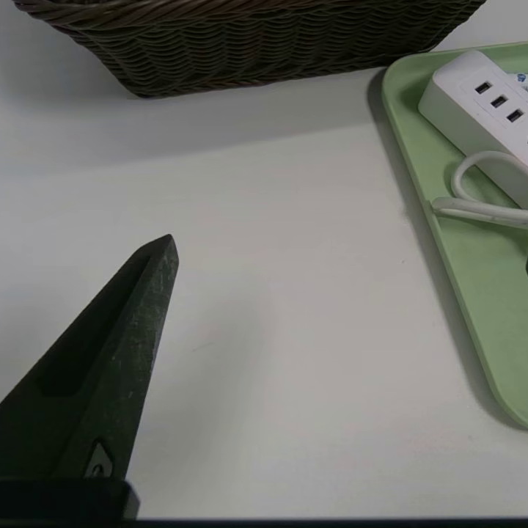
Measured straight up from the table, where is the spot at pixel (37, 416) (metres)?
About 0.182 meters.
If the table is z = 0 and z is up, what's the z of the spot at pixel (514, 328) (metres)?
About 0.000 meters.
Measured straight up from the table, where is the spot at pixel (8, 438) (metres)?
About 0.184 meters.
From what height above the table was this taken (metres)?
About 0.257 meters.
